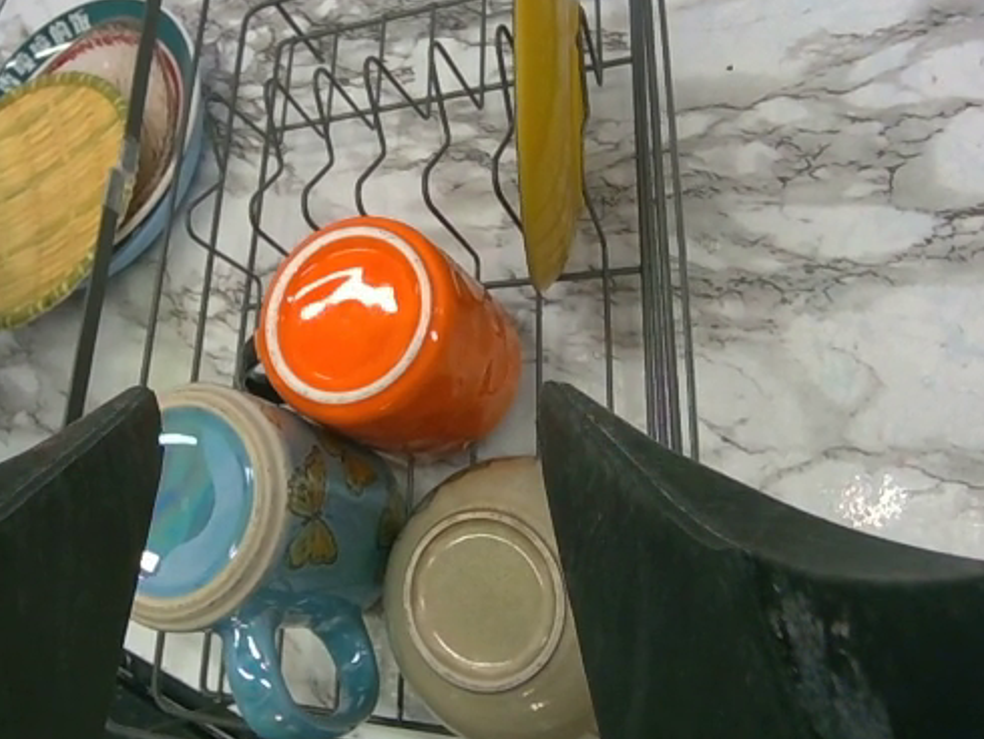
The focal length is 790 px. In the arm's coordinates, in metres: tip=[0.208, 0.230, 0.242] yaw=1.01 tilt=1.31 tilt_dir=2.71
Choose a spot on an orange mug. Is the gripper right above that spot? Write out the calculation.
Orange mug: at (380, 340)
Where the gripper would land: (596, 534)
Gap right in the image ≈ -0.048 m
Gap up in the image ≈ 0.060 m
Image right, in the arm's axes = (cos(yaw), sin(yaw)) = (cos(1.01), sin(1.01)) = (0.532, 0.847)
Image up, in the arm's axes = (-sin(yaw), cos(yaw)) = (-0.847, 0.532)
Move = gap right × image right + gap up × image up = -0.048 × (0.532, 0.847) + 0.060 × (-0.847, 0.532) = (-0.076, -0.009) m
New position = tip + move = (0.208, 0.230) + (-0.076, -0.009) = (0.132, 0.221) m
Length of the move = √((-0.076)² + (-0.009)²) = 0.077 m
Lined up (within 0.02 m)? 0.077 ≥ 0.02, so no
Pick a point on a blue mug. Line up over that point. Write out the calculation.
Blue mug: at (278, 517)
Where the gripper would land: (596, 534)
Gap right in the image ≈ -0.074 m
Gap up in the image ≈ -0.004 m
Image right, in the arm's axes = (cos(yaw), sin(yaw)) = (cos(1.01), sin(1.01)) = (0.532, 0.847)
Image up, in the arm's axes = (-sin(yaw), cos(yaw)) = (-0.847, 0.532)
Move = gap right × image right + gap up × image up = -0.074 × (0.532, 0.847) + (-0.004) × (-0.847, 0.532) = (-0.036, -0.065) m
New position = tip + move = (0.208, 0.230) + (-0.036, -0.065) = (0.172, 0.165) m
Length of the move = √((-0.036)² + (-0.065)²) = 0.074 m
Lined up already (within 0.02 m)? 0.074 ≥ 0.02, so no
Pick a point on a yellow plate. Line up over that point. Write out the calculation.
Yellow plate: at (549, 63)
Where the gripper would land: (596, 534)
Gap right in the image ≈ 0.030 m (measured in the arm's xy plane; from this camera angle, the point appears left of the landing spot)
Gap up in the image ≈ 0.137 m
Image right, in the arm's axes = (cos(yaw), sin(yaw)) = (cos(1.01), sin(1.01)) = (0.532, 0.847)
Image up, in the arm's axes = (-sin(yaw), cos(yaw)) = (-0.847, 0.532)
Move = gap right × image right + gap up × image up = 0.030 × (0.532, 0.847) + 0.137 × (-0.847, 0.532) = (-0.100, 0.098) m
New position = tip + move = (0.208, 0.230) + (-0.100, 0.098) = (0.108, 0.328) m
Length of the move = √((-0.100)² + 0.098²) = 0.140 m
Lined up already (within 0.02 m)? 0.140 ≥ 0.02, so no
